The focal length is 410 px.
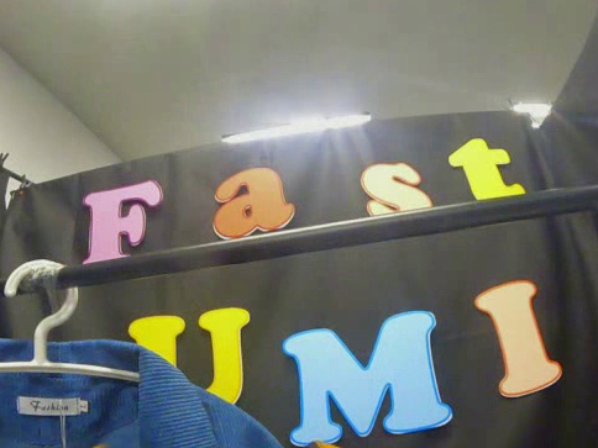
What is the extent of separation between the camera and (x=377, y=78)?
250.9 centimetres

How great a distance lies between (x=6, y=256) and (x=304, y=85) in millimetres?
2143

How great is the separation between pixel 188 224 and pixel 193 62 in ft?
5.398

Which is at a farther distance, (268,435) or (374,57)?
(374,57)

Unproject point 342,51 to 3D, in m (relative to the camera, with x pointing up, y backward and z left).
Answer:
(1.214, -2.274, -0.321)

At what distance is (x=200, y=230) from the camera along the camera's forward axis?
1.066m

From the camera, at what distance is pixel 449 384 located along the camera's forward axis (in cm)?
76.7

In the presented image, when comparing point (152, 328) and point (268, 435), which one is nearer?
point (268, 435)

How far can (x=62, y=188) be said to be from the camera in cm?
118.6

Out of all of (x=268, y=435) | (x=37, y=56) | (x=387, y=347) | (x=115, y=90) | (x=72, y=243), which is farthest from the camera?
(x=115, y=90)

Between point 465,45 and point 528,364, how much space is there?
2.276 meters

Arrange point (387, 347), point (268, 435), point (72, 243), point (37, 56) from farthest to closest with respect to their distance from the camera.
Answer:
1. point (37, 56)
2. point (72, 243)
3. point (387, 347)
4. point (268, 435)

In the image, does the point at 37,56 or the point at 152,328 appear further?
the point at 37,56

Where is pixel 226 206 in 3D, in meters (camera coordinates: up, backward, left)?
(0.056, -1.098, 0.199)

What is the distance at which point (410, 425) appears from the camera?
736 millimetres

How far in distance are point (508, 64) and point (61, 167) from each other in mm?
3154

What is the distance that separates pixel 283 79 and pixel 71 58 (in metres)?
1.350

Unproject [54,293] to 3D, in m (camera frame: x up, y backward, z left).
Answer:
(-0.056, -0.252, 0.180)

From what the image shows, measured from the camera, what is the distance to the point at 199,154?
121.5 cm

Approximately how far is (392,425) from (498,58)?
2.630m

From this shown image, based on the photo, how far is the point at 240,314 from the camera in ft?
3.066

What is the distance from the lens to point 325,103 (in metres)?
2.708

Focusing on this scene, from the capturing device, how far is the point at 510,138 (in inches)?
44.15
